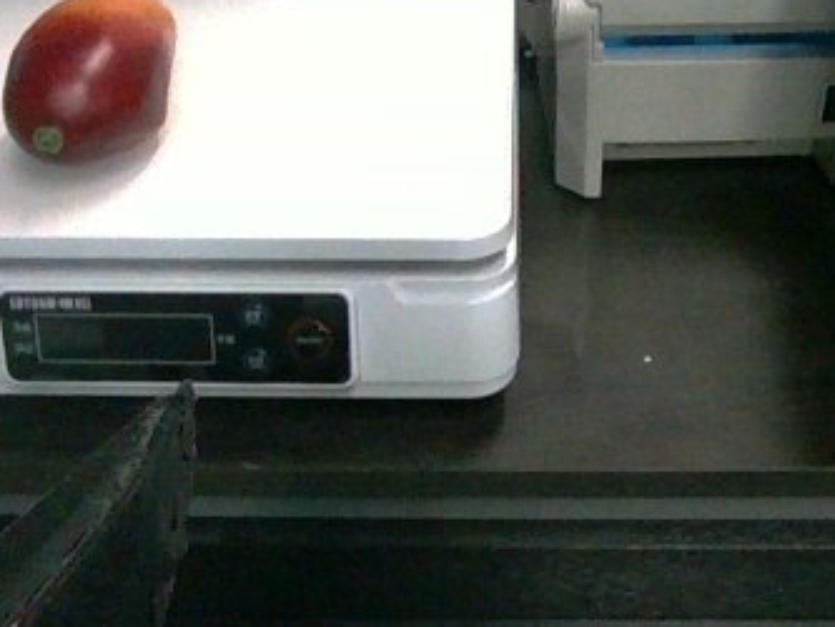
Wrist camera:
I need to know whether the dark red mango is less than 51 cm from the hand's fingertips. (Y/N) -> Y
